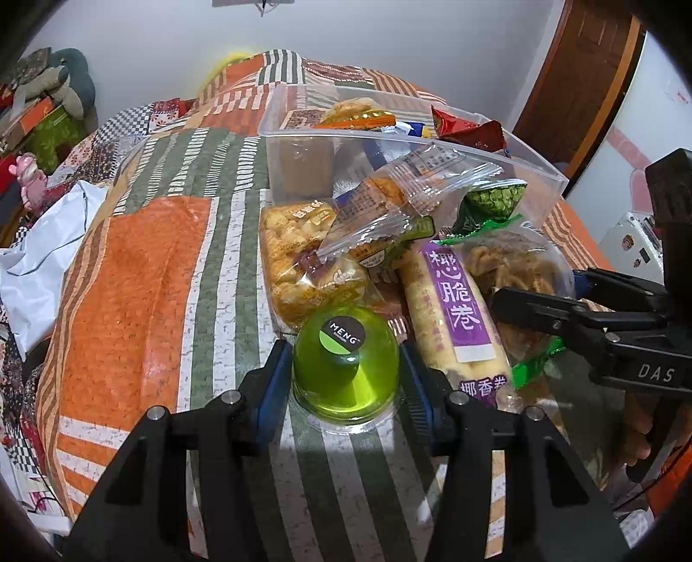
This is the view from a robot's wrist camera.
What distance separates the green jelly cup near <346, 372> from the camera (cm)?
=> 9.3 centimetres
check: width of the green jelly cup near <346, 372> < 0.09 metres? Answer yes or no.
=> yes
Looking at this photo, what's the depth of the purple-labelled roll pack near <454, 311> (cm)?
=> 12.3 centimetres
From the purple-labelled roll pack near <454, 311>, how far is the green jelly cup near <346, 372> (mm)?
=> 64 millimetres
